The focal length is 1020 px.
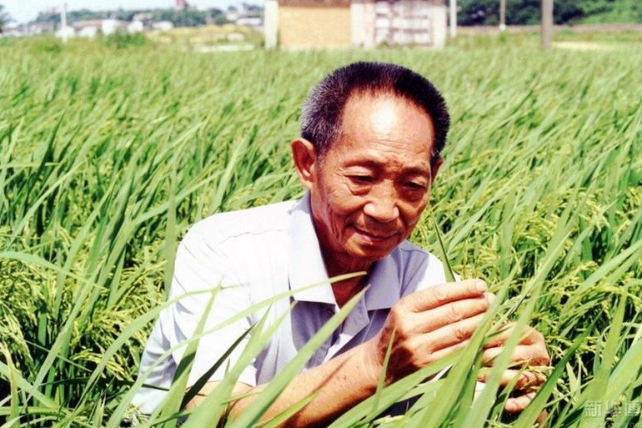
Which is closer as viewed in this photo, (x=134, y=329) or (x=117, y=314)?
(x=134, y=329)

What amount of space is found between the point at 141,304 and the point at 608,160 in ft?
4.17

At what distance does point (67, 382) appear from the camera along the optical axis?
1444mm

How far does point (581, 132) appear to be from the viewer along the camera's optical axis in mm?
3260

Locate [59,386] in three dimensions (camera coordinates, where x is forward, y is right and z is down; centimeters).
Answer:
(153, -39, 26)

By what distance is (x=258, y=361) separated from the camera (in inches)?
62.4

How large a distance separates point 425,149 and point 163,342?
50 cm

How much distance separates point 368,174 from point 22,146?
172 centimetres

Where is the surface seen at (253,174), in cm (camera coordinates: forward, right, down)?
(271, -18, -10)

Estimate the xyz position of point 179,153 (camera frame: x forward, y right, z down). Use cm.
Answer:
(250, -35, -15)

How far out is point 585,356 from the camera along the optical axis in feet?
6.16

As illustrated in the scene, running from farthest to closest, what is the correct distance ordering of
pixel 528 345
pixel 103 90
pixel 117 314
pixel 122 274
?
pixel 103 90, pixel 122 274, pixel 117 314, pixel 528 345

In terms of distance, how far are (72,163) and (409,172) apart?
4.41 feet

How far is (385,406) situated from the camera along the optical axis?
1107mm

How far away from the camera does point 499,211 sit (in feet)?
7.31

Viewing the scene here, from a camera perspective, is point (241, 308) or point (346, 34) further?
point (346, 34)

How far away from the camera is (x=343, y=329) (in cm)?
161

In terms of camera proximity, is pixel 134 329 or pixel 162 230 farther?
pixel 162 230

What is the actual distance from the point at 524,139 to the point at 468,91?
2450 millimetres

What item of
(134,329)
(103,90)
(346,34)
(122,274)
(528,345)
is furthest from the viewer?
(346,34)

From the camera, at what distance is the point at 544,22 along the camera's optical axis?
15978mm

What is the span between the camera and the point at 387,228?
1.48m

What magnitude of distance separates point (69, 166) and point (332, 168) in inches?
47.7
